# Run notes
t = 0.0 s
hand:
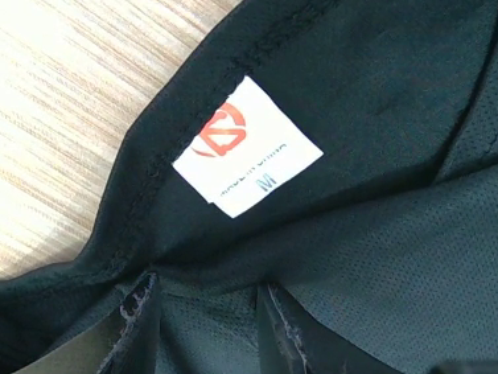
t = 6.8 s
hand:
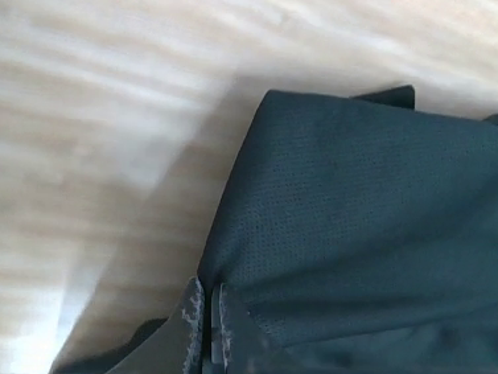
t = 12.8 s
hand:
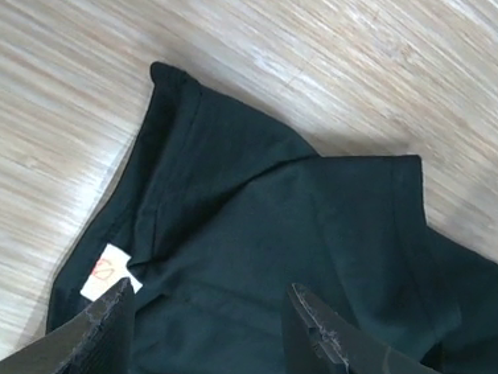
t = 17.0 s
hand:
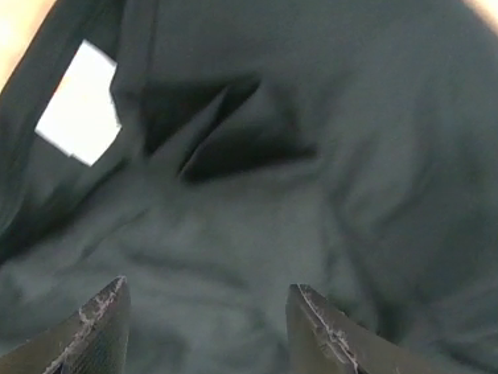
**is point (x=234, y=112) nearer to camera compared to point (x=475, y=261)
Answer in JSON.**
{"answer": true}

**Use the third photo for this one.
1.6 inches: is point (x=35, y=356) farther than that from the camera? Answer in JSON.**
{"answer": true}

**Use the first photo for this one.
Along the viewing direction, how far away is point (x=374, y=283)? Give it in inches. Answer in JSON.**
{"answer_in": 5.7}

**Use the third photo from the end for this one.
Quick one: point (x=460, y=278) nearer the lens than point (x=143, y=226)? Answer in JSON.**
{"answer": false}

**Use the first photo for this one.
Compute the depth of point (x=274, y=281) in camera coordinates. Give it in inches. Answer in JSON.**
{"answer_in": 5.7}

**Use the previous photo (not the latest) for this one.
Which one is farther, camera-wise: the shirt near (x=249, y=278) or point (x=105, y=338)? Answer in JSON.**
{"answer": "shirt near (x=249, y=278)"}

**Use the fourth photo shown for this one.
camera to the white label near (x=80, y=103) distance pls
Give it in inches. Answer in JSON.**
{"answer_in": 6.5}

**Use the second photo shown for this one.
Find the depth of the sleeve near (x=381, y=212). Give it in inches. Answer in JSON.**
{"answer_in": 7.4}

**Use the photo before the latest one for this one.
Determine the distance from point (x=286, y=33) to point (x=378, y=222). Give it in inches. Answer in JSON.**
{"answer_in": 4.0}

